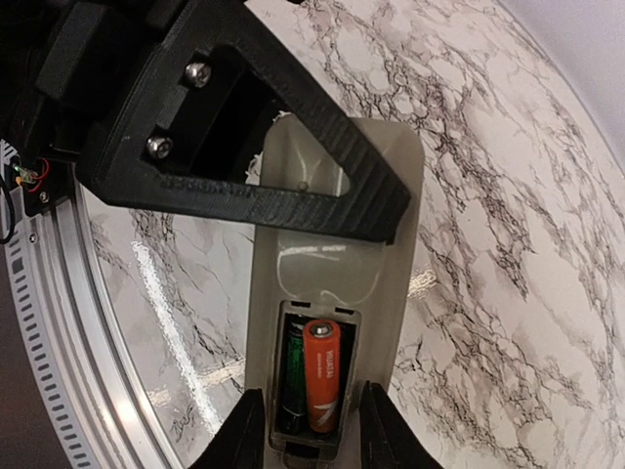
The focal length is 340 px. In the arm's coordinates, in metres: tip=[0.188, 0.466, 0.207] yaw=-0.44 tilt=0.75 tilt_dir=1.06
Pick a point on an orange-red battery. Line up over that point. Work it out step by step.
Orange-red battery: at (322, 332)
Where the gripper would land: (312, 400)
Error right in the image: about 0.002 m
Error up in the image: about 0.022 m
Image right, in the arm's axes = (cos(yaw), sin(yaw)) = (cos(-0.44), sin(-0.44)) = (0.905, -0.426)
Image up, in the arm's axes = (-sin(yaw), cos(yaw)) = (0.426, 0.905)
Move = error right * image right + error up * image up = 0.002 * (0.905, -0.426) + 0.022 * (0.426, 0.905) = (0.011, 0.019) m
New position = tip + move = (0.188, 0.466) + (0.011, 0.019) = (0.199, 0.485) m
Distance to move = sqrt(0.011^2 + 0.019^2) = 0.022 m
Already lined up (within 0.02 m)? 0.022 >= 0.02, so no
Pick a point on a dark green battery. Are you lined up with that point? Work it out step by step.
Dark green battery: at (291, 414)
Where the gripper would land: (312, 400)
Error right in the image: about -0.006 m
Error up in the image: about -0.006 m
Image right, in the arm's axes = (cos(yaw), sin(yaw)) = (cos(-0.44), sin(-0.44)) = (0.905, -0.426)
Image up, in the arm's axes = (-sin(yaw), cos(yaw)) = (0.426, 0.905)
Move = error right * image right + error up * image up = -0.006 * (0.905, -0.426) + (-0.006) * (0.426, 0.905) = (-0.008, -0.003) m
New position = tip + move = (0.188, 0.466) + (-0.008, -0.003) = (0.180, 0.463) m
Distance to move = sqrt((-0.008)^2 + (-0.003)^2) = 0.009 m
Lined up (within 0.02 m)? 0.009 < 0.02, so yes
